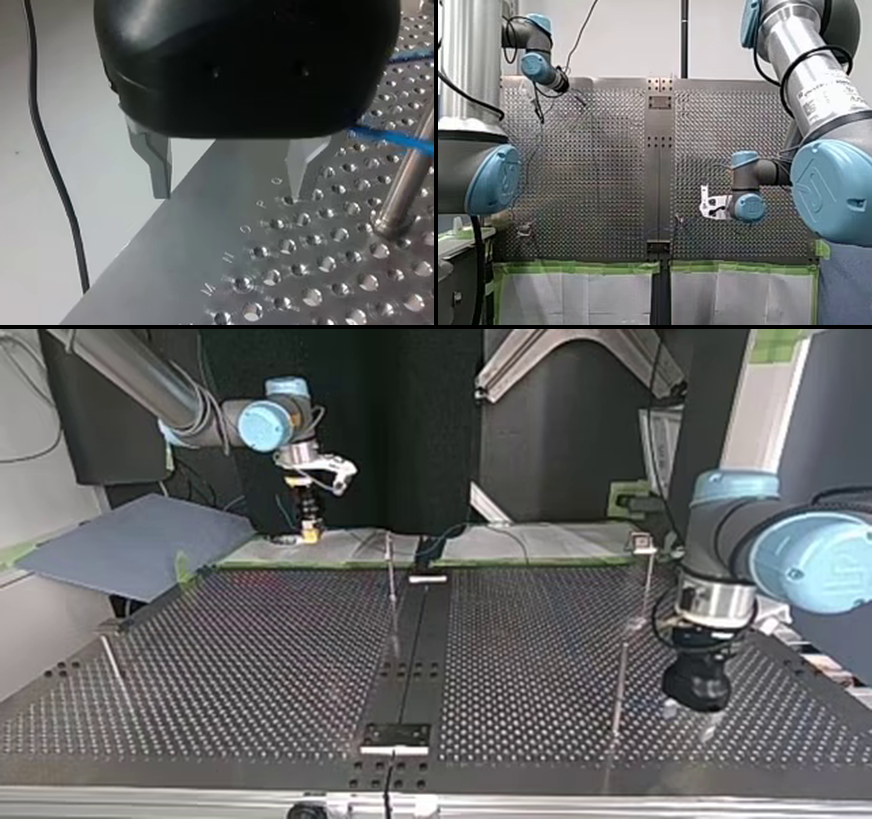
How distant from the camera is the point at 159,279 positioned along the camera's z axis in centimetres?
19.8

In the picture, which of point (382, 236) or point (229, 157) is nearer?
point (382, 236)

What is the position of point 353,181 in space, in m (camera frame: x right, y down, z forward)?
(0.079, 0.011, 0.244)

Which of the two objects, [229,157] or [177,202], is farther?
[229,157]

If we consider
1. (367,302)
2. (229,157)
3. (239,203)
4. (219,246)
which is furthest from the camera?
(229,157)

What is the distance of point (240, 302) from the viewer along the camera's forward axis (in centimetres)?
18.9

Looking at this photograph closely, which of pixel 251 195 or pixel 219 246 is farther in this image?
pixel 251 195

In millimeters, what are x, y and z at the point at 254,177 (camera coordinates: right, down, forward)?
(22, 9, 246)

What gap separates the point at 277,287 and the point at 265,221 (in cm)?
3.9

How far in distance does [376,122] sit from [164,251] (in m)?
0.17

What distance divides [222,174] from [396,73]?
169 mm

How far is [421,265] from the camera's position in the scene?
203mm

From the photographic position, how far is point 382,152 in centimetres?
26.1

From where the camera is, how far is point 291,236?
21.6 cm

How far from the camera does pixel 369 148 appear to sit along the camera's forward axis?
0.863ft

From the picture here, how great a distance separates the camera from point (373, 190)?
23.8 cm

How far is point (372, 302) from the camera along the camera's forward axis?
0.622ft

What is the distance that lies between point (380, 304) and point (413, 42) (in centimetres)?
25.1

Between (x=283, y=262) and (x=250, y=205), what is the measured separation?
3.9 cm

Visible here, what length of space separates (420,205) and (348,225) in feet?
0.14

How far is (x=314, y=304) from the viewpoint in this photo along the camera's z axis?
0.620 ft

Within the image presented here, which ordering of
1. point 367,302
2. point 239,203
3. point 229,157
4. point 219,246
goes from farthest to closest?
point 229,157, point 239,203, point 219,246, point 367,302

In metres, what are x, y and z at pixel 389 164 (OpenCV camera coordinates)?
(0.104, 0.001, 0.253)
